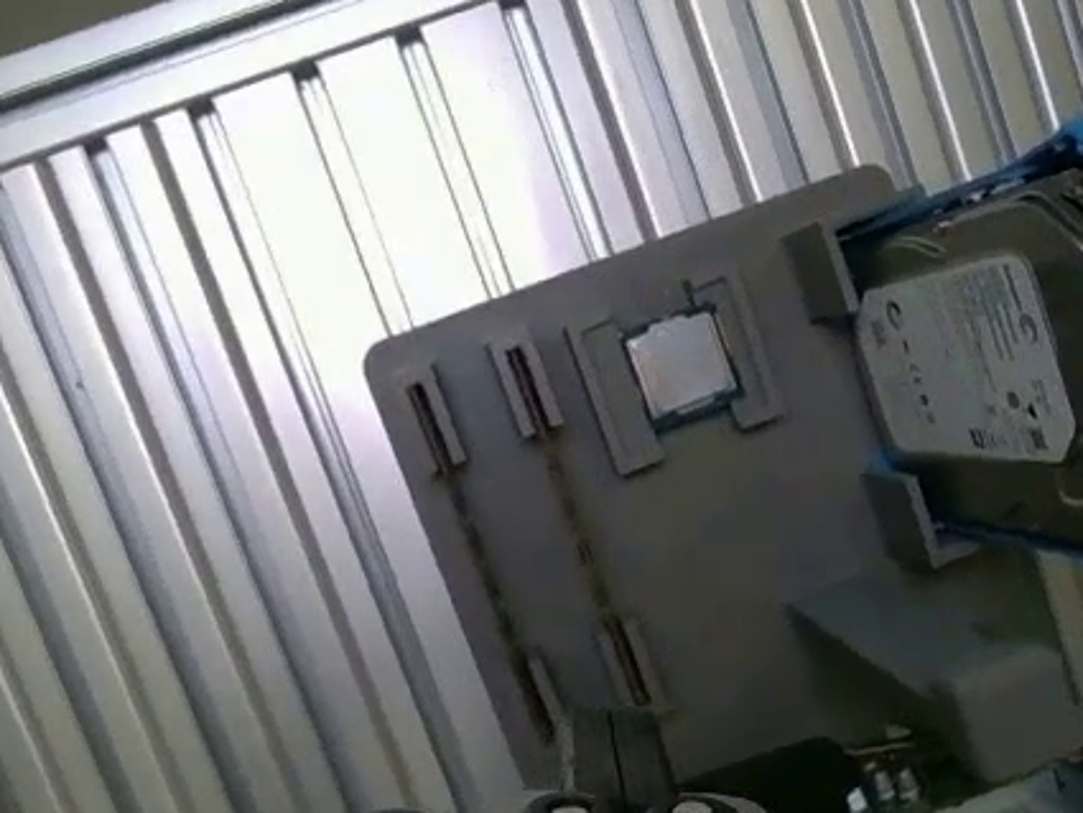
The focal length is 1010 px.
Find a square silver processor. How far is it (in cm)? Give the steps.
Position in the image: (676, 358)
Opposite edges: (665, 319), (697, 410)
Apparent size = √((697 − 665)² + (410 − 319)²) = 96 px
Real size ≈ 3.4 cm
Distance from the camera = focal length × real size / apparent size = 1010 × 3.4 / 96 = 35.8 cm
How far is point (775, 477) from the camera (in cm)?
37.4
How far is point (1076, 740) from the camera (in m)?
0.246
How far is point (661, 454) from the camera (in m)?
0.361
